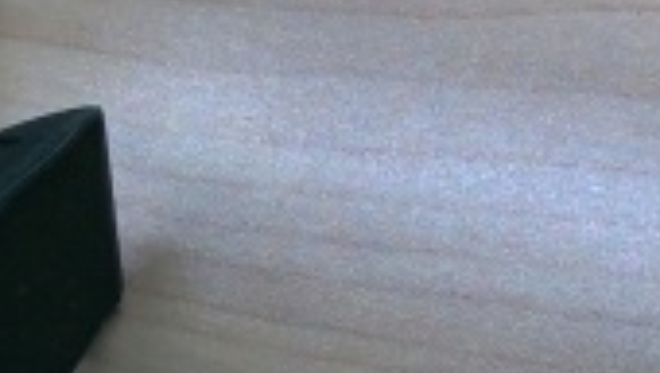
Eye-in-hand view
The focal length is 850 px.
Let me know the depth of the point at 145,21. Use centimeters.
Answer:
16.2 cm
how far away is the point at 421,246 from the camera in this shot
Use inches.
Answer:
5.5 in
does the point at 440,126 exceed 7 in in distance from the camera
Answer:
No
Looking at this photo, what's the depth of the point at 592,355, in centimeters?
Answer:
13.0 cm
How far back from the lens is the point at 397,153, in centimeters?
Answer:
14.6 cm
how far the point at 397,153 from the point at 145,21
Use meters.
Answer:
0.056 m
